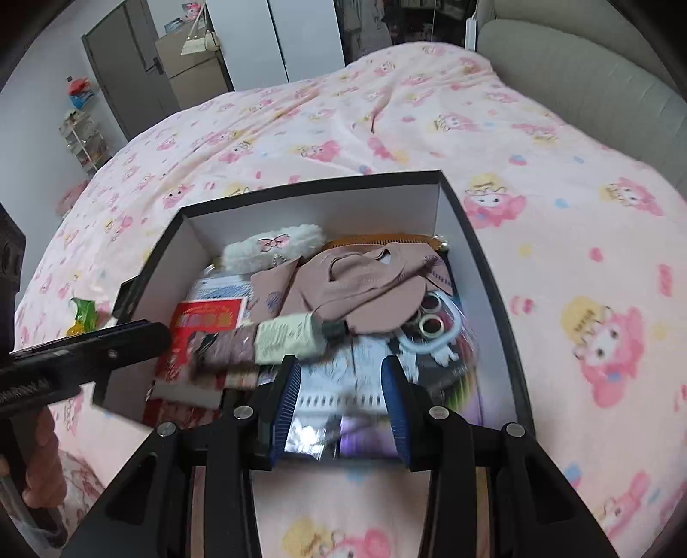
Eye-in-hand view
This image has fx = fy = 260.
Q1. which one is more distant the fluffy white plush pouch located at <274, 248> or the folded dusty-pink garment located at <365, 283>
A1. fluffy white plush pouch

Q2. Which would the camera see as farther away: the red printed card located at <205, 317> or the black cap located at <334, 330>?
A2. red printed card

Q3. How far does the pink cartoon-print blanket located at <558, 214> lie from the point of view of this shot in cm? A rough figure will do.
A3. 21

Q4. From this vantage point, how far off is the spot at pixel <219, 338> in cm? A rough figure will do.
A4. 20

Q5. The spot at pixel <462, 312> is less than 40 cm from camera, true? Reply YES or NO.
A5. YES.

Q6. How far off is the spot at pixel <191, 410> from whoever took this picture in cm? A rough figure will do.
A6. 18

